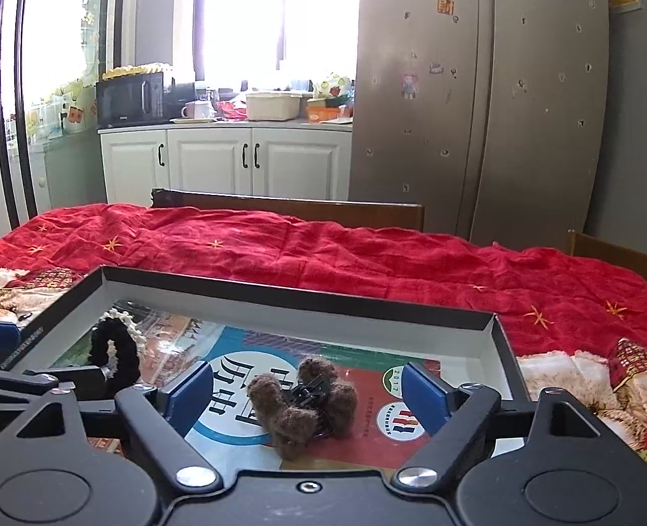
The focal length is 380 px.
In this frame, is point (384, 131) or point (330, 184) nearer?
point (384, 131)

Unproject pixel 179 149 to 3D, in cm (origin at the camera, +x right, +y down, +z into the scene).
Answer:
(-68.9, -55.2, 167.4)

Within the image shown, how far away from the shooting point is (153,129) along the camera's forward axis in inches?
64.55

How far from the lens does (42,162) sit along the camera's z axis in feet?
4.823

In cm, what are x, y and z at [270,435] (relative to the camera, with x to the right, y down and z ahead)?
(-2.8, 9.4, 18.9)

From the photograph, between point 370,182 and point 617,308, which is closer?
point 617,308

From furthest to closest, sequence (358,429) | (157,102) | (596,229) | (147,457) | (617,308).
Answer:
(157,102) → (596,229) → (617,308) → (358,429) → (147,457)

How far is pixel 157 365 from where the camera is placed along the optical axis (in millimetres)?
230

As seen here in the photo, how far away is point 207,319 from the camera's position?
276mm

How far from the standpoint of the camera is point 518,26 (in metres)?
0.932

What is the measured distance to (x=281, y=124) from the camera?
1.572 metres

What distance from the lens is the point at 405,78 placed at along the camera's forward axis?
1.085 metres

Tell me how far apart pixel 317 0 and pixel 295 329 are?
2032 mm

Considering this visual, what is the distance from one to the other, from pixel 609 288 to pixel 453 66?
0.947 m

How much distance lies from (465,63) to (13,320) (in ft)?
4.172

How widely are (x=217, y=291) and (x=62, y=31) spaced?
83.67 inches

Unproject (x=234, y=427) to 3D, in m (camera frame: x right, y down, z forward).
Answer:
(-0.049, 0.091, 0.192)

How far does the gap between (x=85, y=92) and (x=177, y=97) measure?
0.588 meters

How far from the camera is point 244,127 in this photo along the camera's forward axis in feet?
5.227

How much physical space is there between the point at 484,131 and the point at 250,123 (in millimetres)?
991

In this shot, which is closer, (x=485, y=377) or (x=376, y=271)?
(x=485, y=377)

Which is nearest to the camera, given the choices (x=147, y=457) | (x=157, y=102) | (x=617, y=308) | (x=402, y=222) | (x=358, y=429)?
(x=147, y=457)

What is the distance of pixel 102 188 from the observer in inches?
75.98
